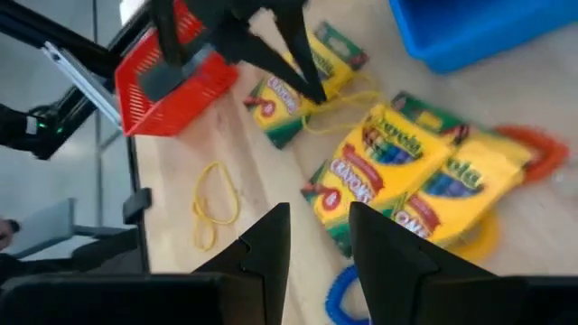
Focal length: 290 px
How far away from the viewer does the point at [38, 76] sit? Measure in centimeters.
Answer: 293.2 centimeters
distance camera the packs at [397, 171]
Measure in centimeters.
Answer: 18.9 centimeters
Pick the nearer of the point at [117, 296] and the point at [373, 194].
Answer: the point at [117, 296]
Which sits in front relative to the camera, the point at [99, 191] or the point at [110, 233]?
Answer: the point at [110, 233]
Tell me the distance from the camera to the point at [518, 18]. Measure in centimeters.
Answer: 15.0 centimeters
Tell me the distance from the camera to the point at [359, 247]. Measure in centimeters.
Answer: 9.1 centimeters
